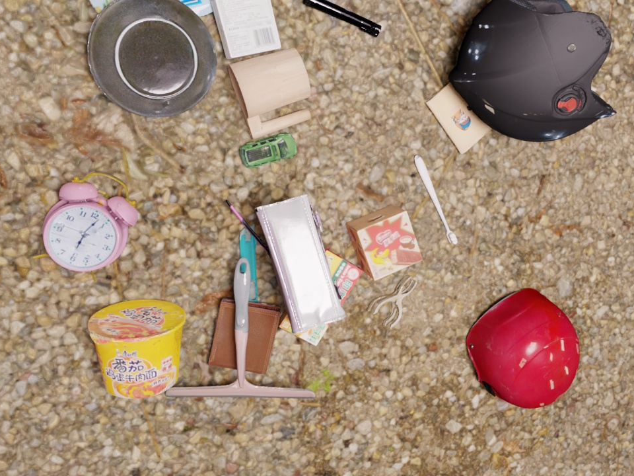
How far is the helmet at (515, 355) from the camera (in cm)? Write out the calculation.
Opposite edges: (488, 308), (562, 394)
Physical size ≈ 21.5 cm
Size in pixels = √((562 − 488)² + (394 − 308)²) = 113 px
Focal length ≈ 610 px
Distance from the camera = focal length × physical size / size in pixels = 610 × 21.5 / 113 = 116.1 cm
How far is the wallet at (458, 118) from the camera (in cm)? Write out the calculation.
Opposite edges: (435, 94), (476, 143)
Physical size ≈ 11.3 cm
Size in pixels = √((476 − 435)² + (143 − 94)²) = 64 px
Distance from the camera = focal length × physical size / size in pixels = 610 × 11.3 / 64 = 107.7 cm
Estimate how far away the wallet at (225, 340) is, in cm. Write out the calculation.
Opposite edges: (259, 303), (247, 371)
Physical size ≈ 11.6 cm
Size in pixels = √((259 − 247)² + (371 − 303)²) = 69 px
Distance from the camera = focal length × physical size / size in pixels = 610 × 11.6 / 69 = 102.6 cm
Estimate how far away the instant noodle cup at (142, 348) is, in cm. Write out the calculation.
Opposite edges: (136, 299), (136, 398)
Physical size ≈ 15.1 cm
Size in pixels = 398 − 299 = 99 px
Distance from the camera = focal length × physical size / size in pixels = 610 × 15.1 / 99 = 93.0 cm
